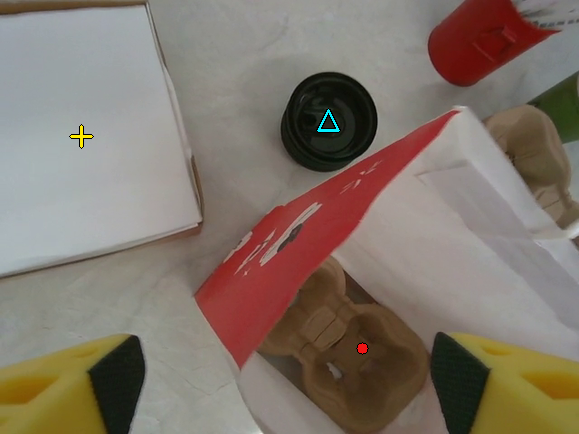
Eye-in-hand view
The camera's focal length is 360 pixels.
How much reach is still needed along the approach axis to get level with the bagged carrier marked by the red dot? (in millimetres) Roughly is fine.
192
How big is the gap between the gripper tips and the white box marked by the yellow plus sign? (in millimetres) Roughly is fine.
266
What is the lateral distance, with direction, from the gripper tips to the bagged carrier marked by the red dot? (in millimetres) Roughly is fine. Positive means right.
+77
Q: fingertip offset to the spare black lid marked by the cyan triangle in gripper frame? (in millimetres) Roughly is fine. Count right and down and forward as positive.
[+44, -4, +294]
